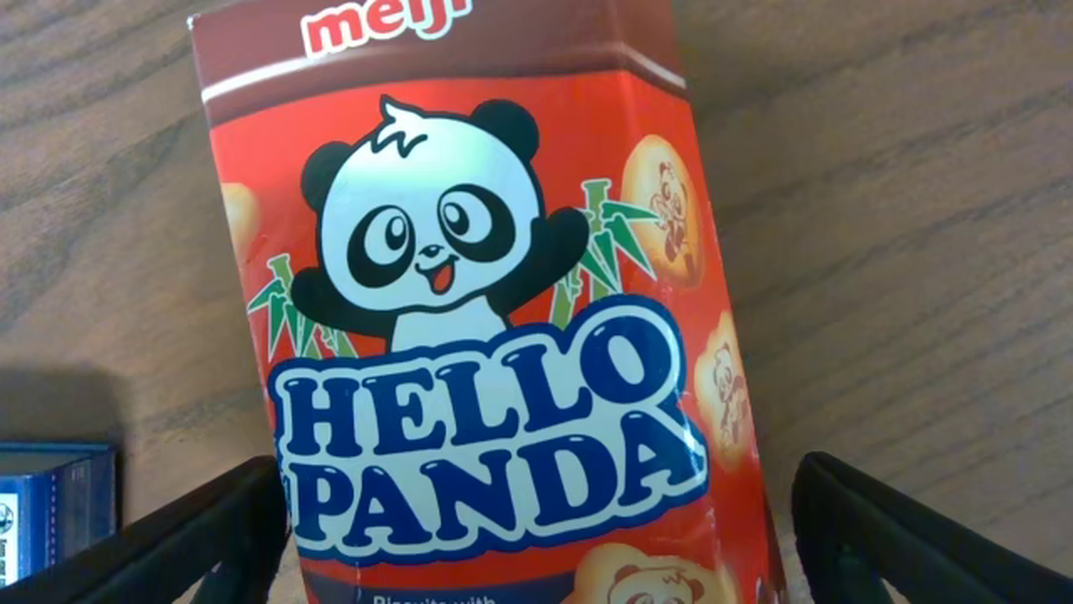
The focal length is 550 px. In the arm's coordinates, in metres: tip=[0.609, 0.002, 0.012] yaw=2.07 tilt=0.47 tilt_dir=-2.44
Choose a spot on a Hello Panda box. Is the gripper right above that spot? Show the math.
Hello Panda box: pixel (466, 195)
Spot straight below the gripper: (530, 499)
Error right in the picture ~ -0.007 m
Error up in the picture ~ 0.048 m
Picture right, in the arm's axes = (cos(yaw), sin(yaw)) = (cos(2.07), sin(2.07)) = (-0.479, 0.878)
Picture up, in the arm's axes = (-sin(yaw), cos(yaw)) = (-0.878, -0.479)
Move = error right * picture right + error up * picture up = -0.007 * (-0.479, 0.878) + 0.048 * (-0.878, -0.479) = (-0.039, -0.029) m
Target = tip + move = (0.609, 0.002) + (-0.039, -0.029) = (0.570, -0.027) m
Distance to move = sqrt((-0.039)**2 + (-0.029)**2) = 0.049 m
Lined up (within 0.02 m)? 0.049 >= 0.02, so no
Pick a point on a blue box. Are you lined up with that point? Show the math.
Blue box: pixel (57, 477)
Spot straight below the gripper: (530, 499)
Error right in the picture ~ -0.094 m
Error up in the picture ~ 0.000 m
Picture right, in the arm's axes = (cos(yaw), sin(yaw)) = (cos(2.07), sin(2.07)) = (-0.479, 0.878)
Picture up, in the arm's axes = (-sin(yaw), cos(yaw)) = (-0.878, -0.479)
Move = error right * picture right + error up * picture up = -0.094 * (-0.479, 0.878) + 0.000 * (-0.878, -0.479) = (0.045, -0.083) m
Target = tip + move = (0.609, 0.002) + (0.045, -0.083) = (0.654, -0.081) m
Distance to move = sqrt(0.045**2 + (-0.083)**2) = 0.094 m
Lined up (within 0.02 m)? 0.094 >= 0.02, so no
